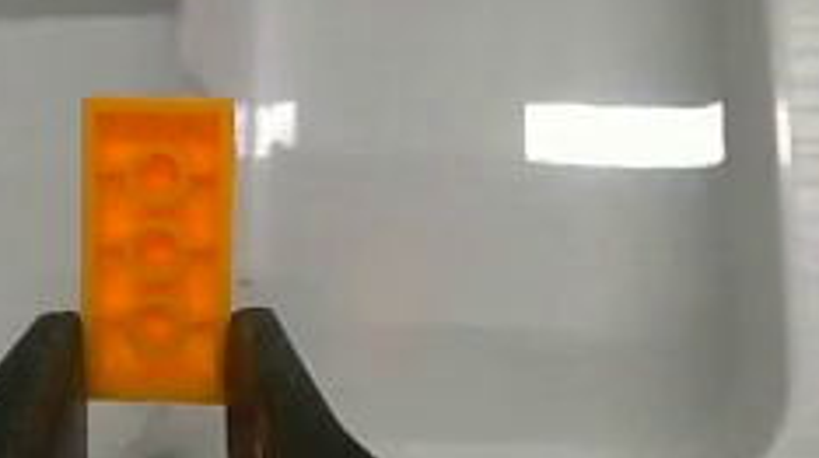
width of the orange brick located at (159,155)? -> About 1.5 centimeters across.
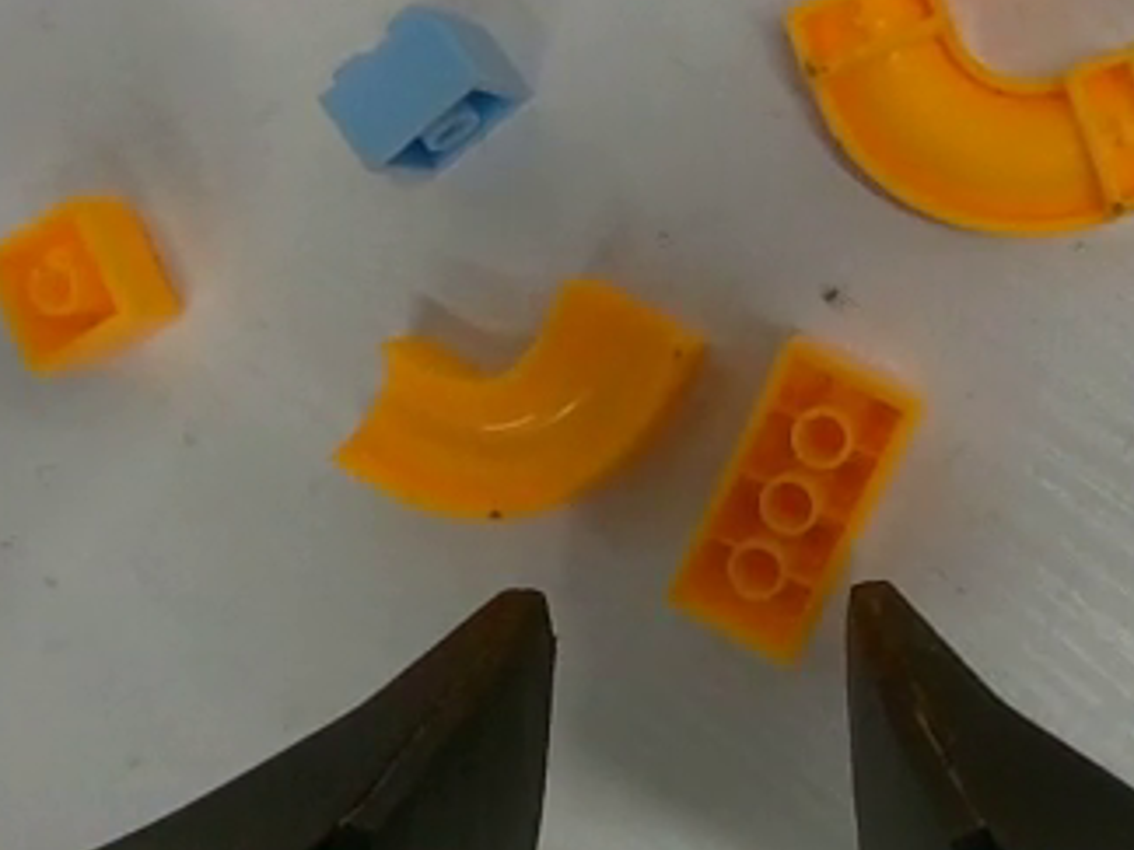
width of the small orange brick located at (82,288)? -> About 1.9 centimeters across.
